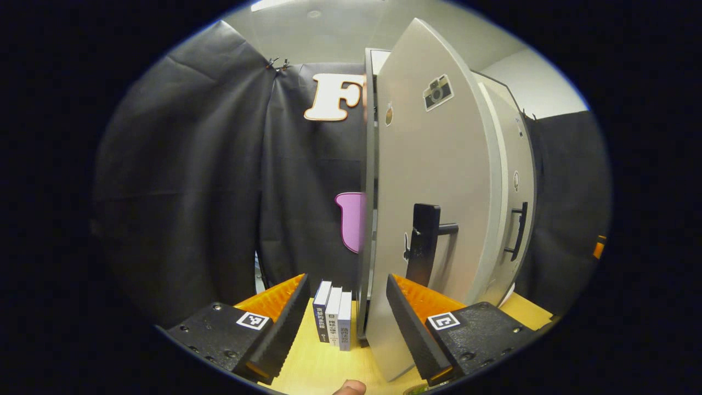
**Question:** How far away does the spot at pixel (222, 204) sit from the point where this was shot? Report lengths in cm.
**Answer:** Close to 41.8 cm.

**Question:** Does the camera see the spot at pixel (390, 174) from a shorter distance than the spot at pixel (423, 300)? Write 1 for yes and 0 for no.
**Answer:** 0

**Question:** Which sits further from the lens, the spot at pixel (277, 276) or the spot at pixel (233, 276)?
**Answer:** The spot at pixel (277, 276) is further.

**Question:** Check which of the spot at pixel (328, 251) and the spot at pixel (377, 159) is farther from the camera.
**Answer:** Looks like the spot at pixel (328, 251).

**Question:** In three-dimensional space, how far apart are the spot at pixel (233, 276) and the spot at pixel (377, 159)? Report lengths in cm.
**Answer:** Close to 58.1 cm.

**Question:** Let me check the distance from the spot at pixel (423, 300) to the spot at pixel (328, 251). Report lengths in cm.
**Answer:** Just about 65.8 cm.

